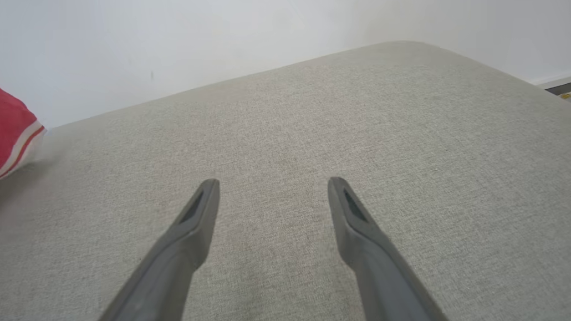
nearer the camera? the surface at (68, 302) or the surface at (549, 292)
the surface at (549, 292)
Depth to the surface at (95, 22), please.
49.4 centimetres
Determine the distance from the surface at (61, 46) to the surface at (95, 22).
8.3 centimetres
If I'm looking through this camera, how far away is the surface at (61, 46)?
50.3 centimetres
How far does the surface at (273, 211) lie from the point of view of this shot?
18.9 centimetres
